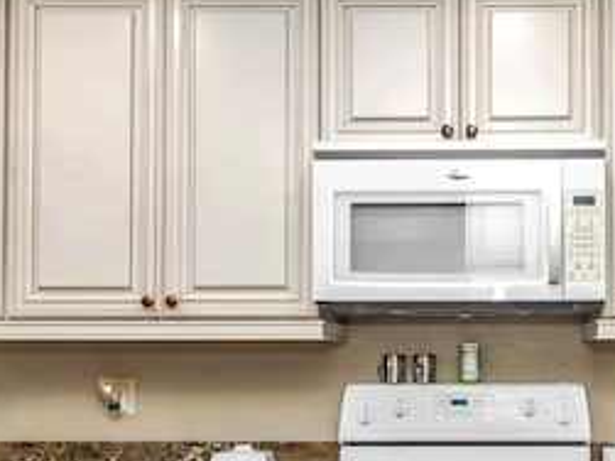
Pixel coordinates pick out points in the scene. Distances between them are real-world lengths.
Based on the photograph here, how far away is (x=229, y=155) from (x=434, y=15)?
638 millimetres

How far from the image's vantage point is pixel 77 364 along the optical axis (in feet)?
8.67

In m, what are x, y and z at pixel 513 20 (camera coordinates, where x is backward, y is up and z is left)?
(-2.16, 0.54, -0.53)

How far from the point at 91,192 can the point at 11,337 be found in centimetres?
42

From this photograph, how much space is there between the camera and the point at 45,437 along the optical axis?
262 cm

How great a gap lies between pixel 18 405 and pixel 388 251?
1256 mm

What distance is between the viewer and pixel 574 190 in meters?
1.99

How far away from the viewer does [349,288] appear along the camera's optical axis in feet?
6.87

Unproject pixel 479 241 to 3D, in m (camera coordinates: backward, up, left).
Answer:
(-2.05, -0.03, -0.42)

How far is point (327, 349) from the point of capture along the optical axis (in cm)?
248

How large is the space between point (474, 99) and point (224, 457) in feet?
3.86

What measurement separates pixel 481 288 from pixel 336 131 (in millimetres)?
553

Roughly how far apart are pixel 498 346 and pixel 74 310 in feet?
3.71

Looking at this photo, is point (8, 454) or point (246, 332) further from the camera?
point (8, 454)

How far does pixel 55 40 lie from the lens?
2.41 meters

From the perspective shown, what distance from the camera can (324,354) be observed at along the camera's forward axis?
2487mm

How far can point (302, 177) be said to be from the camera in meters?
2.23

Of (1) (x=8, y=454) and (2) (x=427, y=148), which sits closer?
(2) (x=427, y=148)

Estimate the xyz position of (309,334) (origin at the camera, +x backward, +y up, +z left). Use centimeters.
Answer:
(-218, -27, -1)

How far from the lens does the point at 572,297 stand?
1.96m
